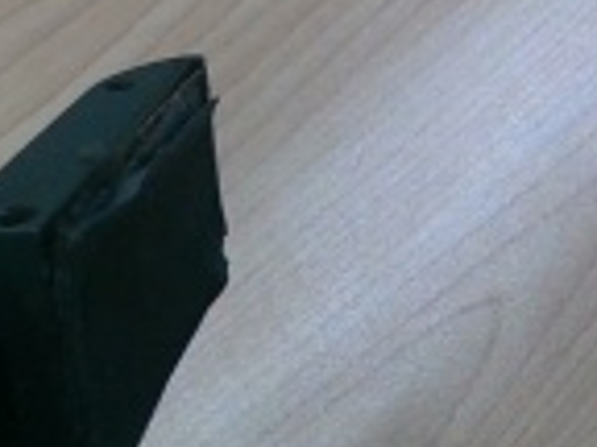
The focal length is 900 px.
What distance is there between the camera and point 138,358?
0.308 ft

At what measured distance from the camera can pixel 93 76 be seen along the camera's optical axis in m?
0.205

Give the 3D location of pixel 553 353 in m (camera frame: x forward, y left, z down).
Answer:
(0.167, -0.048, 0.025)

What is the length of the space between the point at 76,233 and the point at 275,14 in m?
0.133

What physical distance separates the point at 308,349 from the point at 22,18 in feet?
0.335

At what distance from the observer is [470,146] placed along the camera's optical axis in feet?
0.606

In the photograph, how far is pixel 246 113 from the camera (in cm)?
19.6

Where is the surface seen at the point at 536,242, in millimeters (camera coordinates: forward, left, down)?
(175, -47, 4)

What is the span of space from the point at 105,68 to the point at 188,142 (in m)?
0.112

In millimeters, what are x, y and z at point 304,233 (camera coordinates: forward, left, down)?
(184, -2, 2)

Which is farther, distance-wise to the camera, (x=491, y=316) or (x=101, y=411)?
(x=491, y=316)

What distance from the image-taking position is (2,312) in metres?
0.081

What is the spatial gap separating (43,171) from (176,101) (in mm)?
18

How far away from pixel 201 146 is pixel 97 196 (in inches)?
0.83

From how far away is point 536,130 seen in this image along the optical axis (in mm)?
183

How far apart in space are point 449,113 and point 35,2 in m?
0.099

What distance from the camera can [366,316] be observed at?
176 mm

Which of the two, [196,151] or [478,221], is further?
[478,221]

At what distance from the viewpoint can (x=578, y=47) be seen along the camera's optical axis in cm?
18.8

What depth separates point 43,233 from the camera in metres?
0.079
